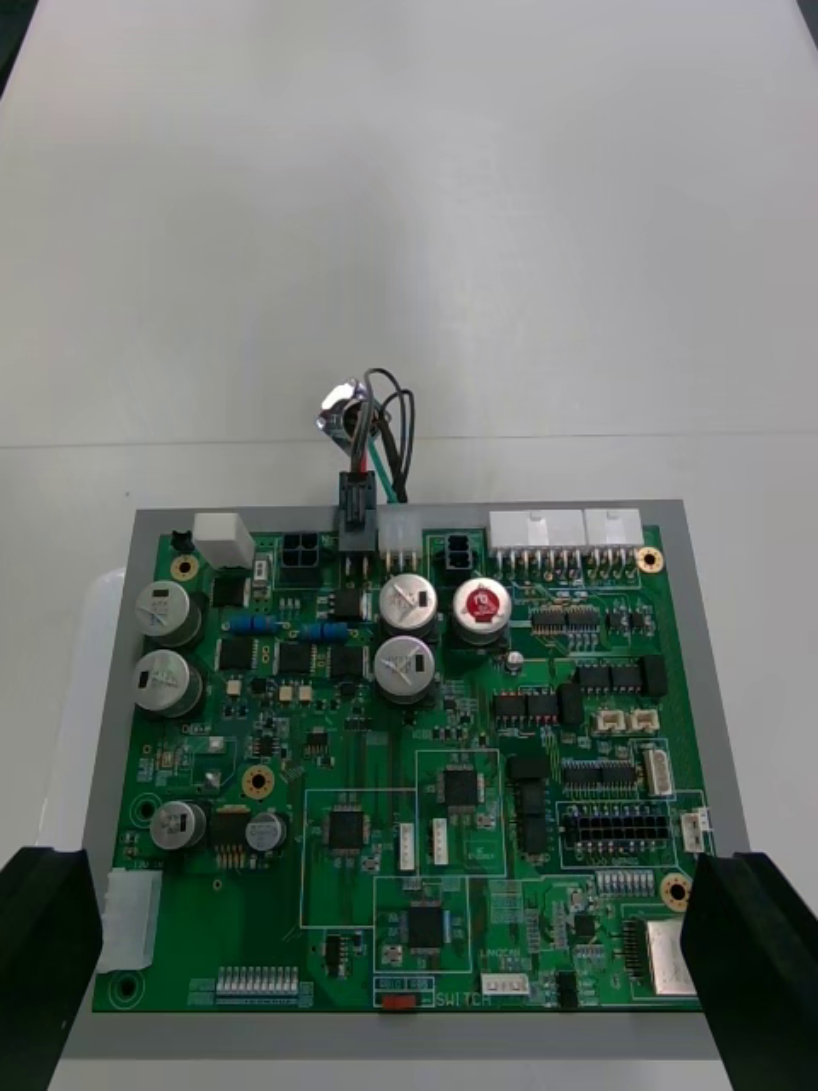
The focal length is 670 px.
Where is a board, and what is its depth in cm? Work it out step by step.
Pixel: (549, 861)
Edges: (126, 769), (700, 771)
Size in pixels = sqrt((700 - 126)^2 + (771 - 769)^2) = 574 px
True size ≈ 17.3 cm
Distance = focal length * true size / size in pixels = 670 * 17.3 / 574 = 20.2 cm
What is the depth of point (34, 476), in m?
0.408
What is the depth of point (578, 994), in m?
0.177
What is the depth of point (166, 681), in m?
0.198
